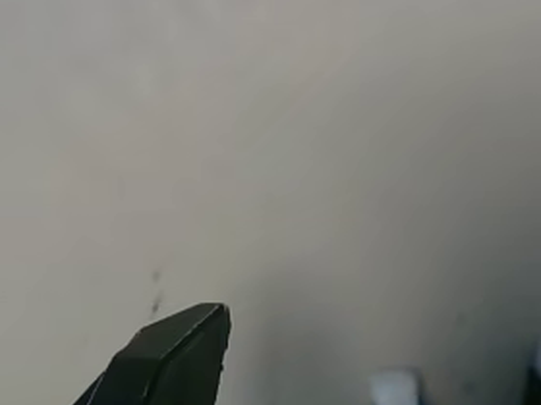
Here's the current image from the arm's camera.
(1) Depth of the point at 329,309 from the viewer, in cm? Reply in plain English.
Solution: About 17.4 cm from the camera.
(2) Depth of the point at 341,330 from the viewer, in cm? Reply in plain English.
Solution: About 17.4 cm from the camera.
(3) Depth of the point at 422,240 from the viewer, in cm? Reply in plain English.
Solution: About 17.1 cm from the camera.
